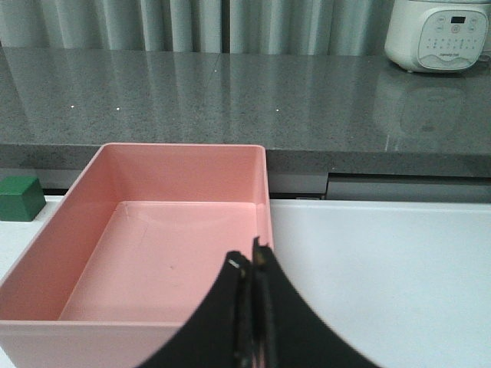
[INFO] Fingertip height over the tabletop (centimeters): 26.4
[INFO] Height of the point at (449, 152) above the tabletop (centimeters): 9.0
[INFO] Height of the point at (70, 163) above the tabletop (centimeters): 5.8
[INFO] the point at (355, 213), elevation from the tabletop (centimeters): 0.0
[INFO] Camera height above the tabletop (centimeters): 35.1
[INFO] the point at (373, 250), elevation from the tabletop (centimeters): 0.0
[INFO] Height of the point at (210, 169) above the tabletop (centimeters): 6.3
